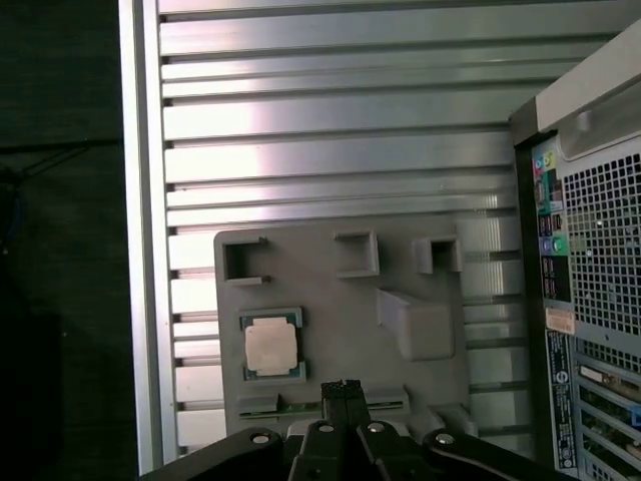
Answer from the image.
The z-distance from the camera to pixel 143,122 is 15 inches.
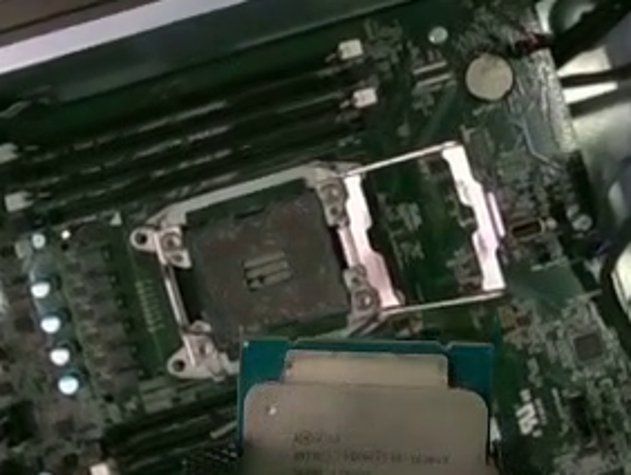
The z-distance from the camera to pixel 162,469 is 15 inches.
